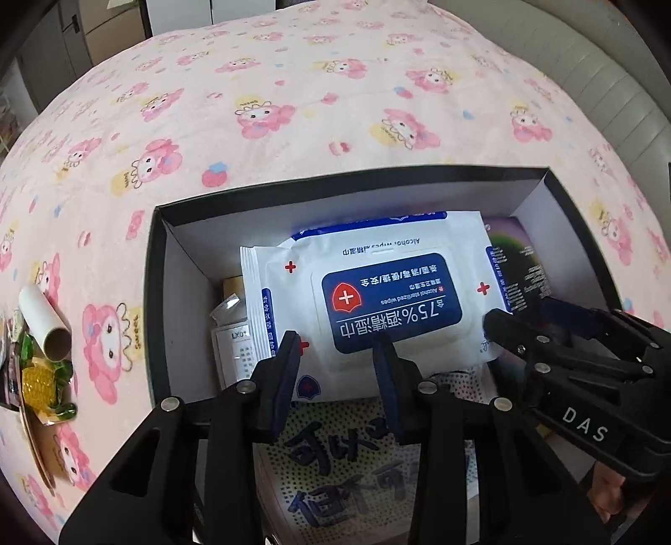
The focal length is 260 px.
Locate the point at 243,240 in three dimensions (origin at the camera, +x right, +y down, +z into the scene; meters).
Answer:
(-0.052, -0.018, 0.141)

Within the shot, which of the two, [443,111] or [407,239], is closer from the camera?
[407,239]

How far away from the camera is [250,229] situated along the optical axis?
134 millimetres

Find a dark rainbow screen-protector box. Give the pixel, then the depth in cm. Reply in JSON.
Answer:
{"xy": [512, 247], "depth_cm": 18.9}

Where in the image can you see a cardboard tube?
(44,323)

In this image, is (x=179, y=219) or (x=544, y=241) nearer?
(x=179, y=219)

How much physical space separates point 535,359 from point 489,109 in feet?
1.288

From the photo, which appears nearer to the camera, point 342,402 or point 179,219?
point 179,219

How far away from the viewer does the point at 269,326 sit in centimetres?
13.2

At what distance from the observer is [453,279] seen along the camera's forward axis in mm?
138

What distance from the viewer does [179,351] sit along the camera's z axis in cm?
9.9

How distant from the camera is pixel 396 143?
0.264 metres

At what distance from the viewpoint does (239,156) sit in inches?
9.32

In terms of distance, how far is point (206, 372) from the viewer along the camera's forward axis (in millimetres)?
122

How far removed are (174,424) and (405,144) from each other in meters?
0.313

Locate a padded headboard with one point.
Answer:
(587, 63)

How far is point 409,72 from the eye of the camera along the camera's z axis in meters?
0.332

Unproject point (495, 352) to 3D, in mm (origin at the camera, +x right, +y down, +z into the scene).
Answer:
(98, 48, 128)

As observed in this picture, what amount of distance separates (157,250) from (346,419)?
0.433 ft

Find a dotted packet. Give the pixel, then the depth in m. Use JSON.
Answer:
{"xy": [348, 457], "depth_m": 0.119}

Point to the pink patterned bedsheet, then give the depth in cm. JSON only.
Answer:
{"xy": [294, 105], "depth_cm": 28.1}

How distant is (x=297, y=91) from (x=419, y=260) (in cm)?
31.0
